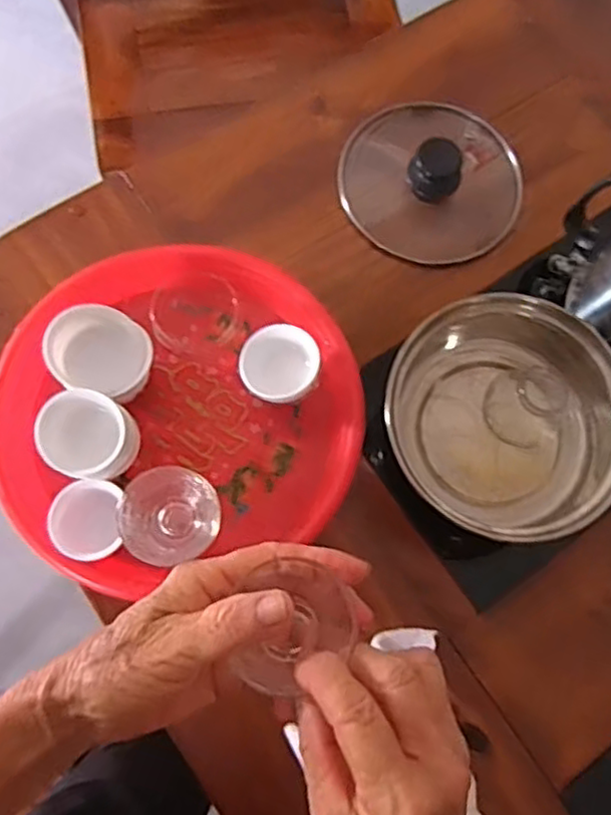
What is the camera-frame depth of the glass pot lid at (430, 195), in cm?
57.3
